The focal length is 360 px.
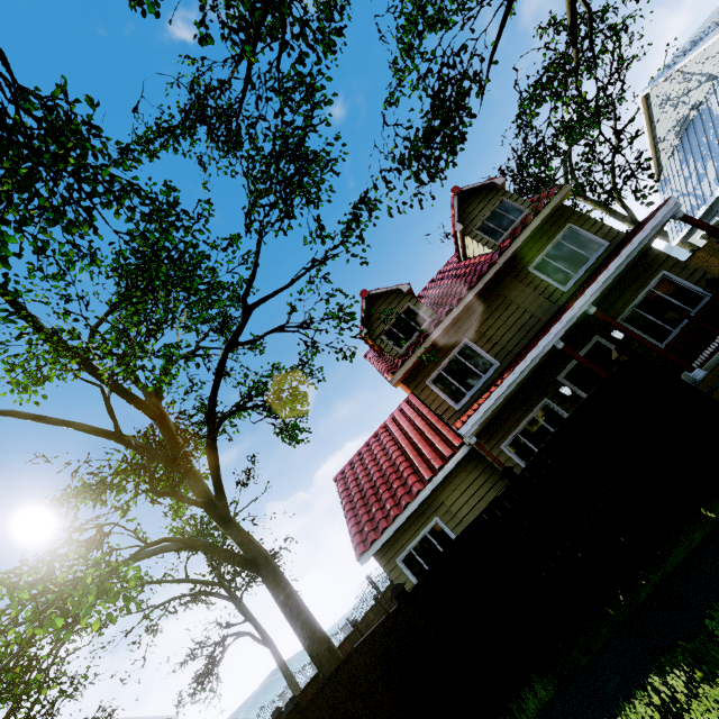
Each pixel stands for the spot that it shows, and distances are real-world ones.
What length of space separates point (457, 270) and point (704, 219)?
17.0 meters

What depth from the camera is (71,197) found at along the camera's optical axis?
716 cm

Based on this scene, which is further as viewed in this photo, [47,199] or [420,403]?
[420,403]

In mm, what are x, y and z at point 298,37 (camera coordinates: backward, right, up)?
(-7137, -1215, 6390)

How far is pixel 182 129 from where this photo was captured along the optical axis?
11344mm

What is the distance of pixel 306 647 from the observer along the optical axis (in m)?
9.12

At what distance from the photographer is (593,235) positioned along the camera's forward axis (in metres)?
11.4

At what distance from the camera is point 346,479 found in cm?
1541

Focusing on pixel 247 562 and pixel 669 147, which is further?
pixel 669 147

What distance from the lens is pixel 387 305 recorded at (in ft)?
43.3

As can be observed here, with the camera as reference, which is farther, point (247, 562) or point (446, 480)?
point (446, 480)

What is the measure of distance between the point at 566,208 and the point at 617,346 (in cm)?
799

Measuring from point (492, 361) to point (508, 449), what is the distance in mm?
2752

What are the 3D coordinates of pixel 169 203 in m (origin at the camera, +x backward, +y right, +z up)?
(-11.57, -6.13, 5.01)

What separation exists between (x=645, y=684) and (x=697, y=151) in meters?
26.1

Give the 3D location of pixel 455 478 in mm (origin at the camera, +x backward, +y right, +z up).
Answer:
(-11781, 3148, -3884)

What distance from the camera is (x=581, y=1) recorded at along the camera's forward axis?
8.66 metres

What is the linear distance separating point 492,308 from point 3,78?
1208 centimetres

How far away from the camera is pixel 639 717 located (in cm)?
335

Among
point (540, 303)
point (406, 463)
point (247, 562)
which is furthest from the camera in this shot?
point (406, 463)

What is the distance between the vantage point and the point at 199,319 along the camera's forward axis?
15.0 meters

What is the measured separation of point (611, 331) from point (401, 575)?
9806 mm

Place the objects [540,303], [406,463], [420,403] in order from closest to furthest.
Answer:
[540,303] < [406,463] < [420,403]
